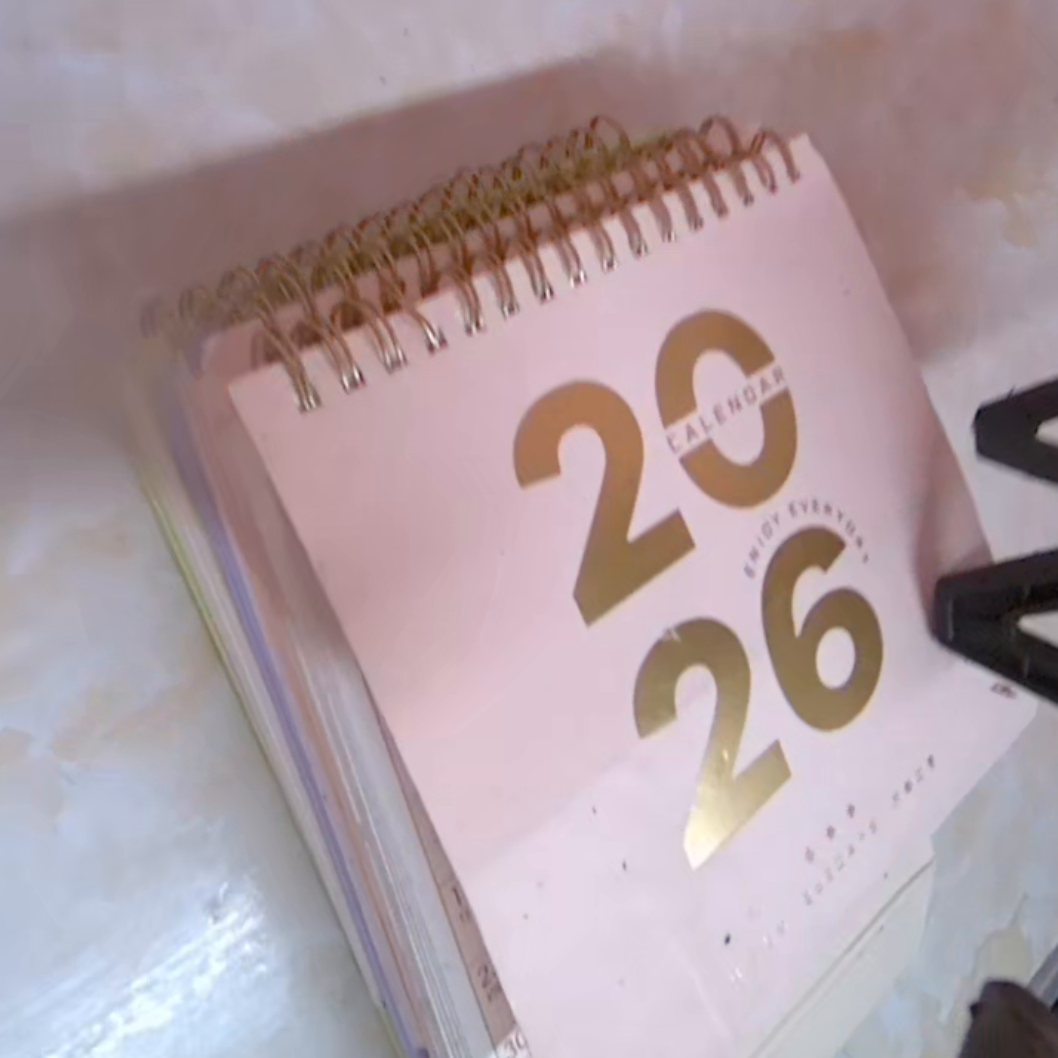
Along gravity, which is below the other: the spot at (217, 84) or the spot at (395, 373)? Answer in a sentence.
Of the spot at (217, 84) and the spot at (395, 373), the spot at (217, 84) is lower.
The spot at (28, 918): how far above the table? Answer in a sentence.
The spot at (28, 918) is 0.0 centimetres above the table.
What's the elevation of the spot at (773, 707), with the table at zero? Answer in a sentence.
The spot at (773, 707) is 6.7 centimetres above the table.
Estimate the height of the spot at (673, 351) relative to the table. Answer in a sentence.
The spot at (673, 351) is 5.9 centimetres above the table.
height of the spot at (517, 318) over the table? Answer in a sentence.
Relative to the table, the height of the spot at (517, 318) is 5.6 centimetres.
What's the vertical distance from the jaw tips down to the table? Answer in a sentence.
The tool tip's height over the table is 11.2 centimetres.
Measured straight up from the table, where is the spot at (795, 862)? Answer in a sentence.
Relative to the table, the height of the spot at (795, 862) is 6.8 centimetres.
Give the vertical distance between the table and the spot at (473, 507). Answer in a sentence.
Measured up from the table, the spot at (473, 507) is at 6.0 centimetres.
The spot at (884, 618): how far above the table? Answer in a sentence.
Relative to the table, the height of the spot at (884, 618) is 6.8 centimetres.
